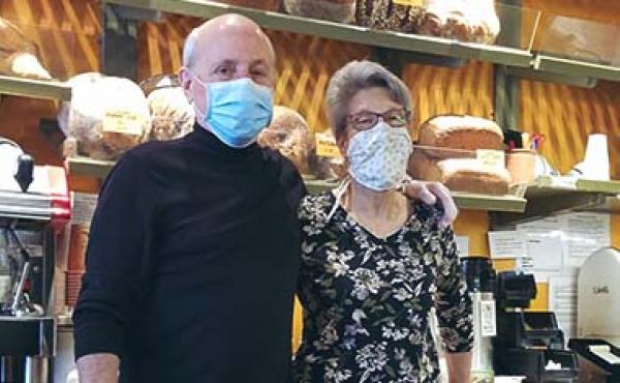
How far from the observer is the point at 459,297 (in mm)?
2350

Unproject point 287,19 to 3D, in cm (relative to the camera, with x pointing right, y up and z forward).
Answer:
(-6, 49, 285)

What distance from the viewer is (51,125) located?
9.23 feet

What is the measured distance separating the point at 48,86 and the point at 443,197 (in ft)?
3.43

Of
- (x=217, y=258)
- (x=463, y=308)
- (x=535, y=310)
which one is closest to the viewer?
(x=217, y=258)

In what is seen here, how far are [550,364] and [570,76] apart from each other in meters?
1.03

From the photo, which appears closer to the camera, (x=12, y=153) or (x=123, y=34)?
(x=12, y=153)

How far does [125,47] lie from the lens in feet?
9.73

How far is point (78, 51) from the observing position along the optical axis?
2875mm

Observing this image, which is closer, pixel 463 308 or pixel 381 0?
pixel 463 308

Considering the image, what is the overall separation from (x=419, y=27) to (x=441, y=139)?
0.36 metres

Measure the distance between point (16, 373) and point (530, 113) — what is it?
7.30 ft

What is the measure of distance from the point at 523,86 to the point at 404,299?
184 centimetres

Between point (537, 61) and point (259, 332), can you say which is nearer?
point (259, 332)

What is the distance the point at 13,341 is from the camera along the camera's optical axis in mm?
2148

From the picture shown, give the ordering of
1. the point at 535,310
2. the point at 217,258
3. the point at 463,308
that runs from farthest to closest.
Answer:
the point at 535,310, the point at 463,308, the point at 217,258

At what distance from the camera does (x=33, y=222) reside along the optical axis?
235 centimetres

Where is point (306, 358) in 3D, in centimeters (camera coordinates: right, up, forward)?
(-1, -36, 214)

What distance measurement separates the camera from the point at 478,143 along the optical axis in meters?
3.20

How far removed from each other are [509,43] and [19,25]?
1.60 metres

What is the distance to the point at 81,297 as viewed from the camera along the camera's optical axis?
185cm

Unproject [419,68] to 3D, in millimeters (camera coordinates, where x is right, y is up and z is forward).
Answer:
(388, 436, 3570)

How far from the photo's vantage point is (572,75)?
349 centimetres
